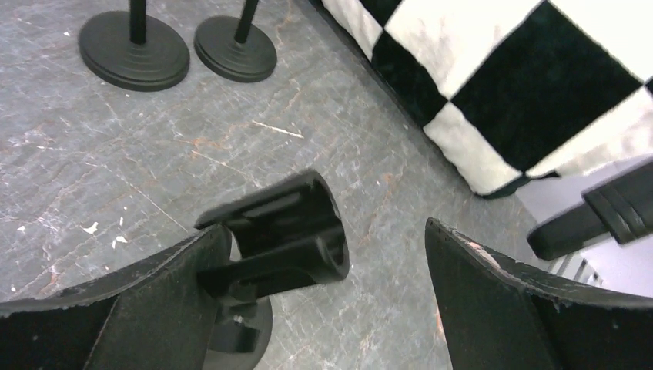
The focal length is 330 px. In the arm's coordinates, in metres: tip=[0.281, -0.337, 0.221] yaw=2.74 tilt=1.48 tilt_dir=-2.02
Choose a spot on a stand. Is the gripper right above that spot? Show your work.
Stand: at (137, 57)
Going straight down, the gripper lands at: (231, 319)
Offset right in the image ≈ -0.150 m
Offset up in the image ≈ 0.256 m
Image right, in the arm's axes = (cos(yaw), sin(yaw)) = (cos(2.74), sin(2.74)) = (-0.920, 0.391)
Image up, in the arm's axes = (-sin(yaw), cos(yaw)) = (-0.391, -0.920)
Move = offset right × image right + offset up × image up = -0.150 × (-0.920, 0.391) + 0.256 × (-0.391, -0.920) = (0.038, -0.294) m
Goal = tip + move = (0.281, -0.337) + (0.038, -0.294) = (0.319, -0.631) m
Distance to move = √(0.038² + (-0.294)²) = 0.296 m
Lined up (within 0.02 m)? 0.296 ≥ 0.02, so no
